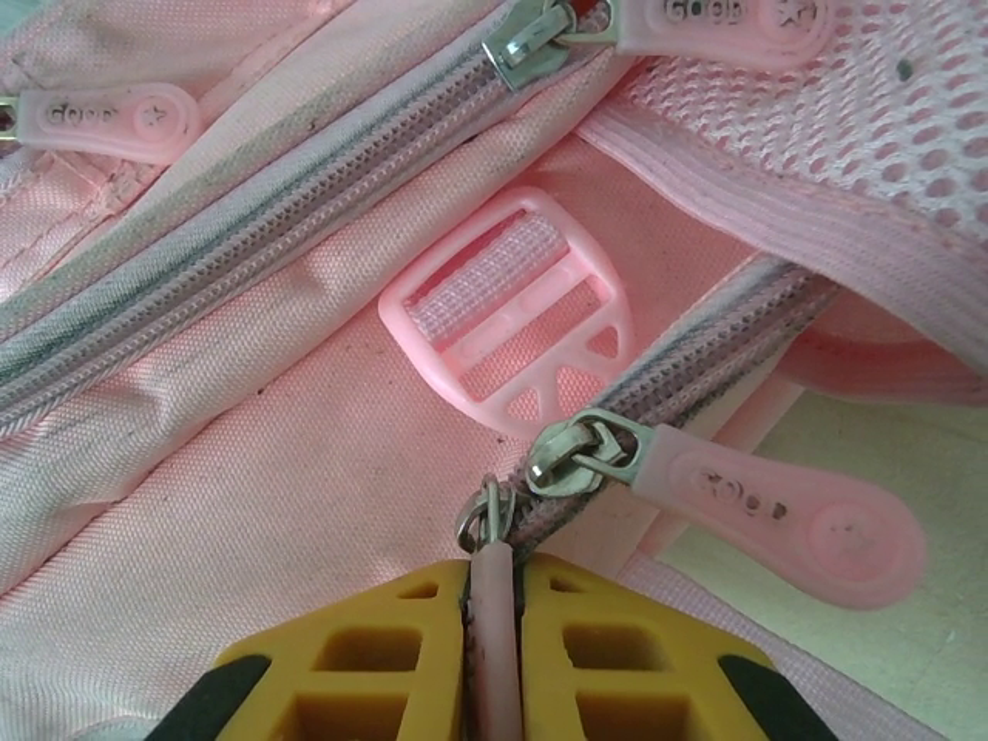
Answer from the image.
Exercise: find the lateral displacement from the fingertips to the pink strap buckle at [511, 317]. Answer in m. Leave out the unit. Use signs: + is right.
+0.003

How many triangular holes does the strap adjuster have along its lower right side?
Three

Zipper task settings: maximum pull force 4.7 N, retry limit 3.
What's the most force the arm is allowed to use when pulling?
The maximum pull force is 4.7 N.

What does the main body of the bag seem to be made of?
Woven fabric

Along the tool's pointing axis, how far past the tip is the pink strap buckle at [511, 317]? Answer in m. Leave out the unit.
0.048

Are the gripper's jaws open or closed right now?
The gripper is closed on a zipper pull.

